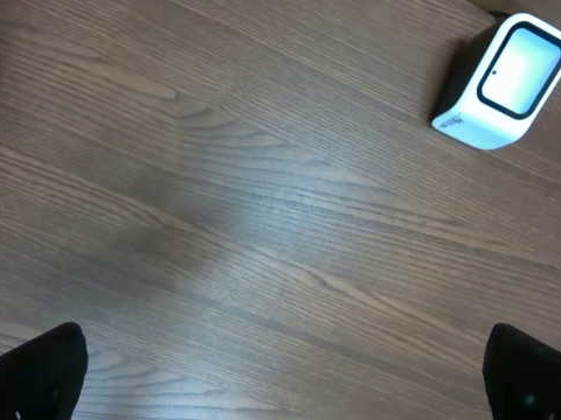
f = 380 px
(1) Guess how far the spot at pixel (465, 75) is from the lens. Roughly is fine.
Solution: 0.41 m or so.
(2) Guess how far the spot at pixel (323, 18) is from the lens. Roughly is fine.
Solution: 0.43 m or so.
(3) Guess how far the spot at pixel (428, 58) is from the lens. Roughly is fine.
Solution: 0.46 m or so.
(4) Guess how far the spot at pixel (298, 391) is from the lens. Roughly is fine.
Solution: 0.44 m or so.
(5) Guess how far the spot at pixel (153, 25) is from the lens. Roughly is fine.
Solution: 0.40 m or so.
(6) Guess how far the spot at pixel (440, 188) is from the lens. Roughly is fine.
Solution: 0.46 m or so.
